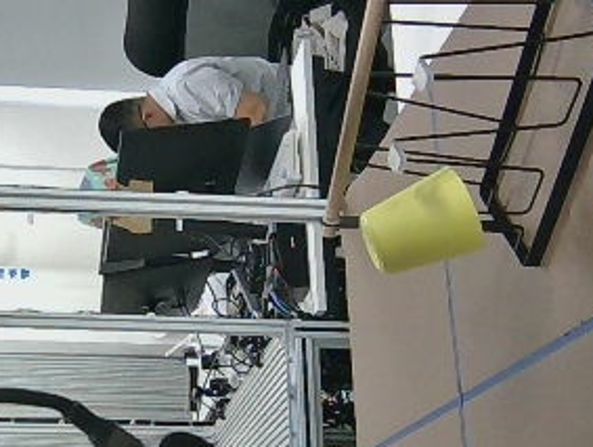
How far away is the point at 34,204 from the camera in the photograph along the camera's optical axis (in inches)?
54.81

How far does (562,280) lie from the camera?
0.847m

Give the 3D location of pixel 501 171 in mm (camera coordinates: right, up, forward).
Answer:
(192, 48, 966)

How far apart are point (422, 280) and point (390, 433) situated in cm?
22.6

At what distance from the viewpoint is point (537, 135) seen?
0.899 metres

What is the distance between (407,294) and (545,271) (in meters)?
0.370

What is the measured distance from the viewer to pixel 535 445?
2.895ft

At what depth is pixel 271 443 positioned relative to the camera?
2213 millimetres

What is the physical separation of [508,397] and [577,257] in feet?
0.588

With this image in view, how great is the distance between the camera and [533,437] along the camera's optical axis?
2.912ft

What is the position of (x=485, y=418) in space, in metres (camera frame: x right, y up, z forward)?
(0.187, -0.195, 0.991)

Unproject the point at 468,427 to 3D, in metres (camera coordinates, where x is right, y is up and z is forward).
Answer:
(0.178, -0.212, 1.031)

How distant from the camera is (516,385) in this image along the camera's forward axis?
92.6 centimetres

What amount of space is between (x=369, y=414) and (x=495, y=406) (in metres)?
0.418

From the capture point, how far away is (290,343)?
2.107m

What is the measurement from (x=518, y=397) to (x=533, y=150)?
22.5 cm

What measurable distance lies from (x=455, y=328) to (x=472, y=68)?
0.275 meters

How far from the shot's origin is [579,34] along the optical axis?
83.3cm
